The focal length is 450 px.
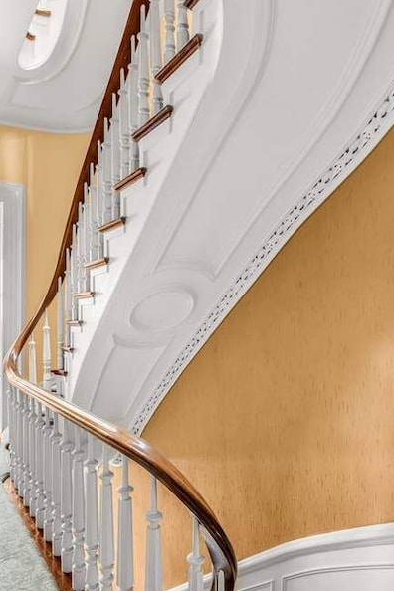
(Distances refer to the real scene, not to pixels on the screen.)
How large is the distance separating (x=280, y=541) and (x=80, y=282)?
1954 millimetres

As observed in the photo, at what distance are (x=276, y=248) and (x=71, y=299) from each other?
1.43m

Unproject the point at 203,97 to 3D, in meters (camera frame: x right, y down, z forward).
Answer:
(0.02, -0.74, 1.74)

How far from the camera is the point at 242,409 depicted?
2831mm

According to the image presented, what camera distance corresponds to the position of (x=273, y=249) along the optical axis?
2.51 m

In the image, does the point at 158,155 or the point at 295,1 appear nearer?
the point at 295,1

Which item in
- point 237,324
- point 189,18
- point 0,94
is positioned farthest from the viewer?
point 0,94

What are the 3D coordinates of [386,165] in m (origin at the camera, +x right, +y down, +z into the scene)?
(0.80, -0.55, 2.05)

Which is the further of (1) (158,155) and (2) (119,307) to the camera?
(2) (119,307)

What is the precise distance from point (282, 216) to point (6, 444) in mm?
2844

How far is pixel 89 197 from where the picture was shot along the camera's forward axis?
283 cm

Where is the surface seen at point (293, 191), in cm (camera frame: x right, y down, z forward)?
(45, -50, 225)

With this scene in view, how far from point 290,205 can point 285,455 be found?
4.41ft

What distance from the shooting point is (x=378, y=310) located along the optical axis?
2.05 m

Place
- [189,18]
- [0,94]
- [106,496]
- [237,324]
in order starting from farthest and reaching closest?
[0,94] > [237,324] > [189,18] > [106,496]

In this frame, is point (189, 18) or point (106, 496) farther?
point (189, 18)

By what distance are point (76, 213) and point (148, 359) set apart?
3.66 ft

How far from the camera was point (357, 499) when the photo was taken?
2.10 m

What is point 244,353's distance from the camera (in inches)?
111

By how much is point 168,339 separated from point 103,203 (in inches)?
38.3

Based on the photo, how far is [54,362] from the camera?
13.9ft

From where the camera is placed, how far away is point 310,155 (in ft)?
6.89

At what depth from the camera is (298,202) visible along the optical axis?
2.32 m
